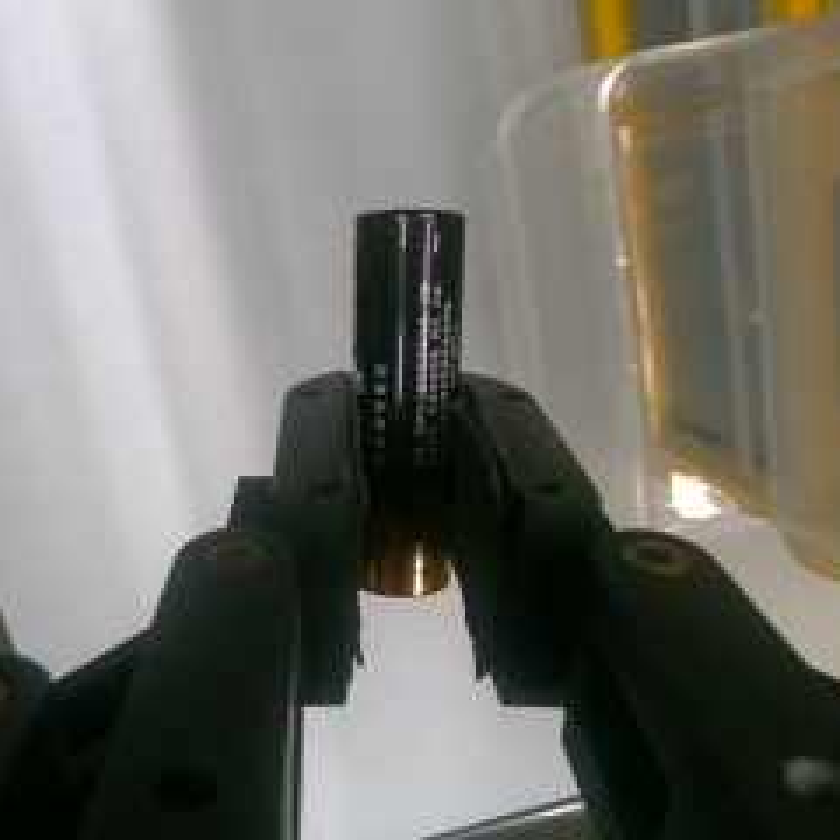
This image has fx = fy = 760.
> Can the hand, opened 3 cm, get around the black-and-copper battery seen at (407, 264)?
yes
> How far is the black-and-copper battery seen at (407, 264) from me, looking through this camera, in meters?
0.099 m
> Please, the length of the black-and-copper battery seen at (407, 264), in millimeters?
54 mm
